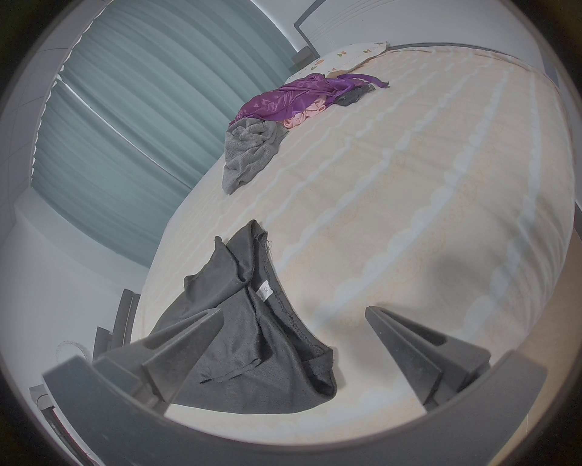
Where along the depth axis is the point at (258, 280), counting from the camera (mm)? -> 180
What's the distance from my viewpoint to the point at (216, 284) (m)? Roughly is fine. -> 0.22
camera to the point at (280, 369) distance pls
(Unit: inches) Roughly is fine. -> 4
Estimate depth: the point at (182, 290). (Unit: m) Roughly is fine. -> 0.31
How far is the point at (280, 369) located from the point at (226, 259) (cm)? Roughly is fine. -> 17
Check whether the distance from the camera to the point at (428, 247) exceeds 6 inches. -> No
